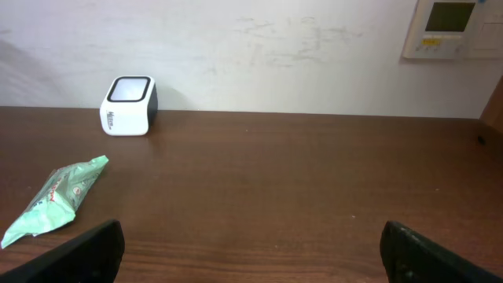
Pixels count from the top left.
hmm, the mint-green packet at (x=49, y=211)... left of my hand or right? left
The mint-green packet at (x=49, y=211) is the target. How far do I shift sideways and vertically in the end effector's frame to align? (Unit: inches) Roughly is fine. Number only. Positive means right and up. [-9, -5]
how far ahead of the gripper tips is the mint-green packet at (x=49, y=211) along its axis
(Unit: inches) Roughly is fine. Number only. 6
